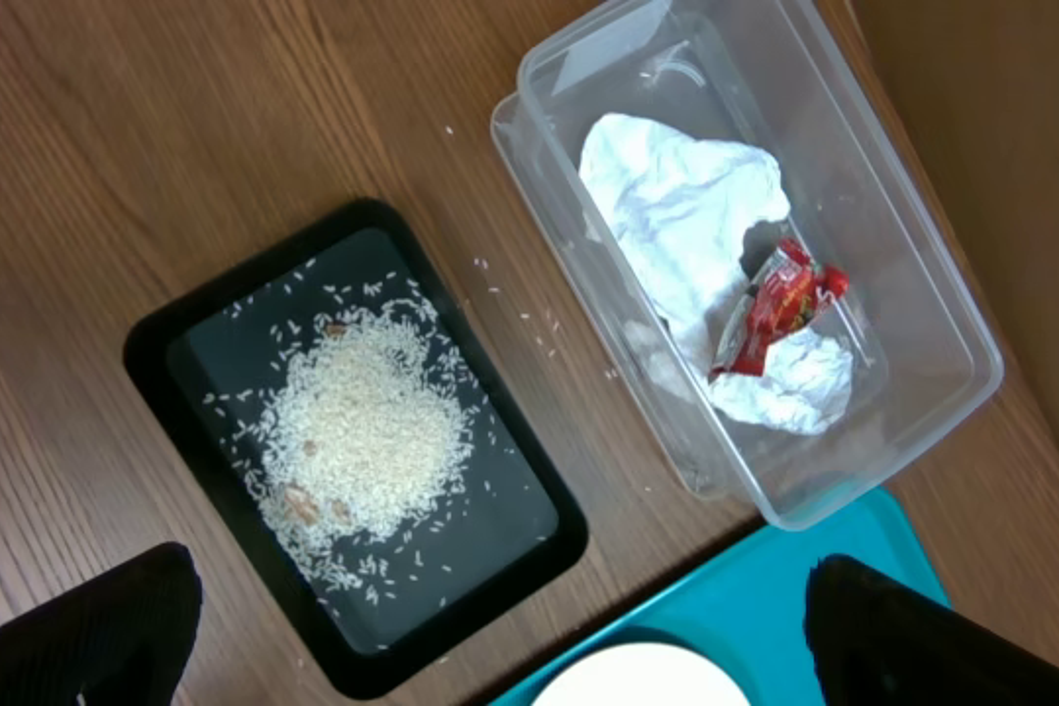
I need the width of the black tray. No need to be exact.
I'd estimate 20 cm.
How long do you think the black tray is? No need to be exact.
29 cm or so.
